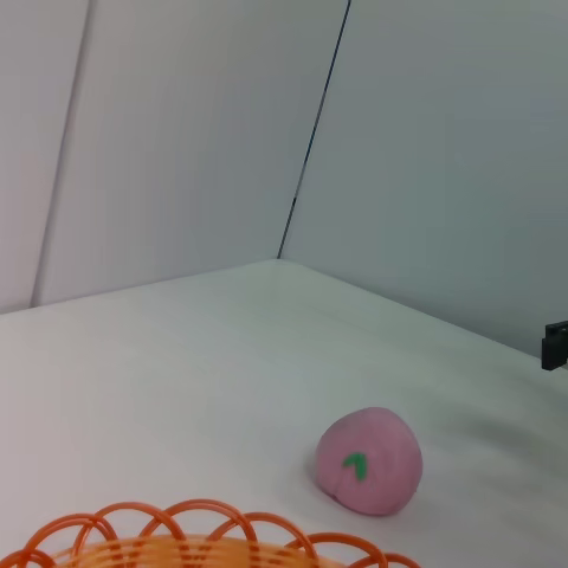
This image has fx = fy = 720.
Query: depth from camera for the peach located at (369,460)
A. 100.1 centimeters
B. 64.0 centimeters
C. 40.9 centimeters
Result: C. 40.9 centimeters
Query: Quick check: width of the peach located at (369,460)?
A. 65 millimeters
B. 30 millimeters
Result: A. 65 millimeters
